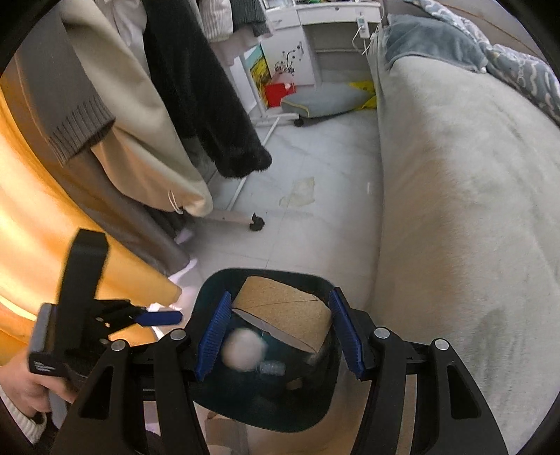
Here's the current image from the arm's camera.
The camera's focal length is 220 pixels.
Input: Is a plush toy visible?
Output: No.
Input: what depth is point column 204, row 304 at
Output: About 322 millimeters.
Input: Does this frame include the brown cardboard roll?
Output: Yes.
